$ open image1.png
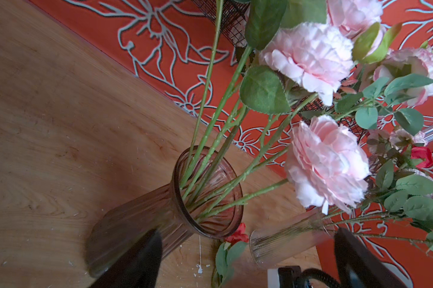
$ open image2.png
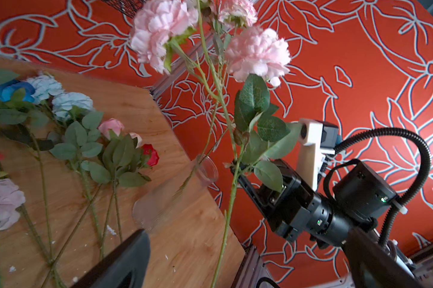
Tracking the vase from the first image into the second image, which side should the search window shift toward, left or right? Left
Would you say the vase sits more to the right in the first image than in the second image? Yes
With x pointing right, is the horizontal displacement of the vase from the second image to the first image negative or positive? Positive
